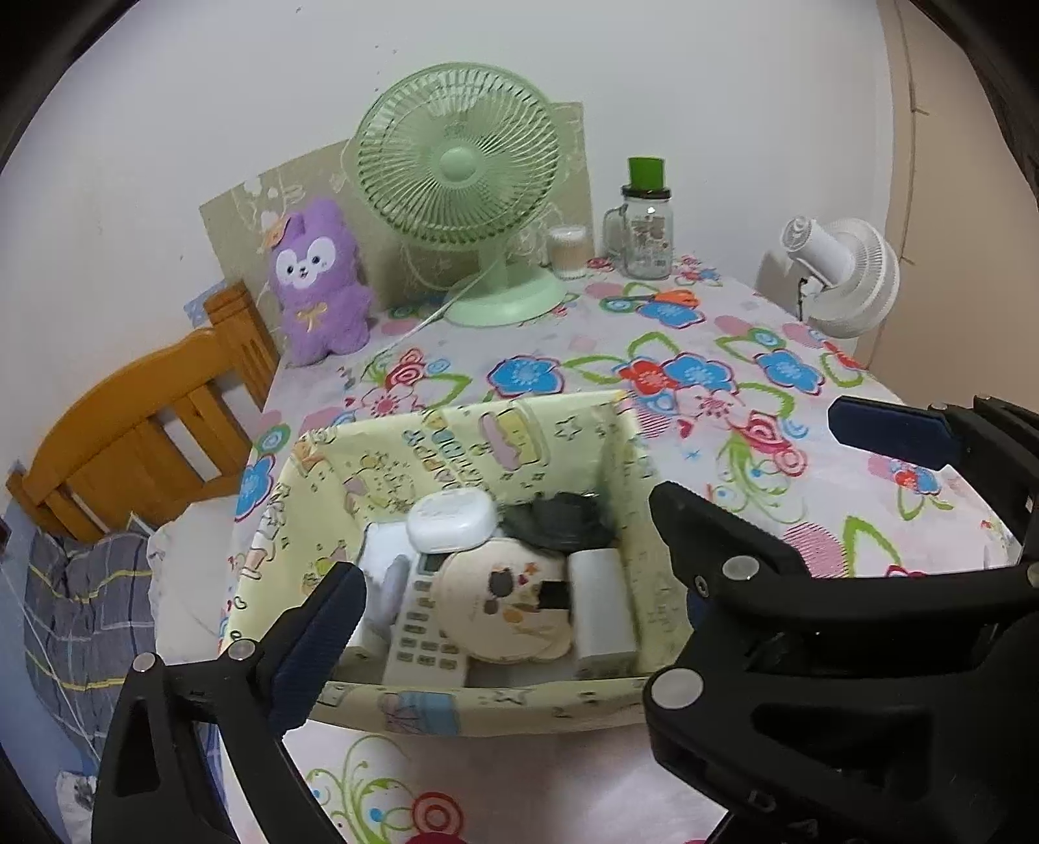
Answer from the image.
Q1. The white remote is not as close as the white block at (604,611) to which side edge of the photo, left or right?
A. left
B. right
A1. B. right

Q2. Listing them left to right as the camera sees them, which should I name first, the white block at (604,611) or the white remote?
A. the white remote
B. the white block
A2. A. the white remote

